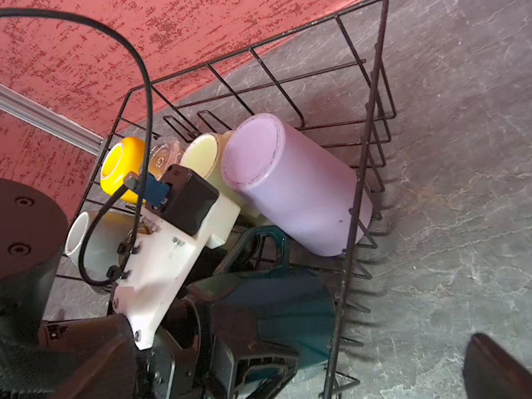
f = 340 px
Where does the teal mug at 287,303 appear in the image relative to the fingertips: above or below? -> In the image, the teal mug at 287,303 is above the fingertips.
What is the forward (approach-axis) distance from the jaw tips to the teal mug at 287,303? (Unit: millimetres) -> Estimated 106 millimetres.
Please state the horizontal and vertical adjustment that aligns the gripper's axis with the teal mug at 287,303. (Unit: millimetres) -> Go 6 millimetres left and 95 millimetres down.
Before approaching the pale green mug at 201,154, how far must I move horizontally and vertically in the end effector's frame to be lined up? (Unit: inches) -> Move 4 inches left and 2 inches down.
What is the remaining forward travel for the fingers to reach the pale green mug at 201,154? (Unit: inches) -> Roughly 9 inches ahead of the tips.
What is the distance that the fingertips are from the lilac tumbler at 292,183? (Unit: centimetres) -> That's about 15 centimetres.
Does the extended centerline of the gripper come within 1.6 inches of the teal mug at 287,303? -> No
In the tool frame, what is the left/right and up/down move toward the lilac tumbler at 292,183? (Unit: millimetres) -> Move 3 millimetres left and 32 millimetres down.
